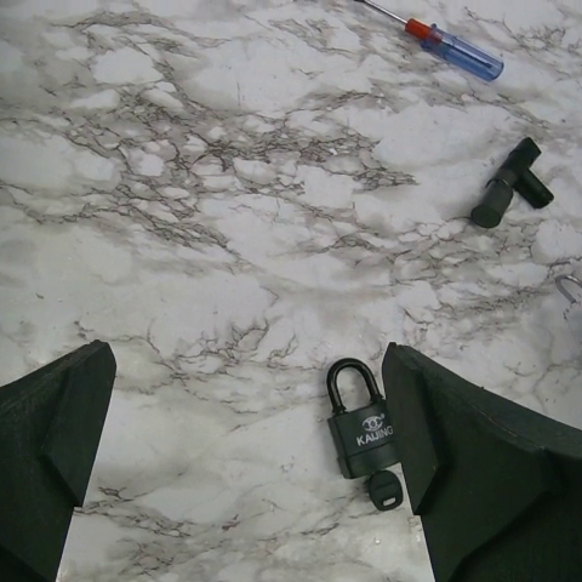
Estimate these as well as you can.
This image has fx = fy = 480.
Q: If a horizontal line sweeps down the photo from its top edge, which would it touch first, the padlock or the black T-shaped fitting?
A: The black T-shaped fitting
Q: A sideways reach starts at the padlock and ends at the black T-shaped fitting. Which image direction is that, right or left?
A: Right
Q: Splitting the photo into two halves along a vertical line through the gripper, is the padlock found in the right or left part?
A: Right
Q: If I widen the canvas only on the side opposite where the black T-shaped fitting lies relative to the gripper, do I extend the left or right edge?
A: Left
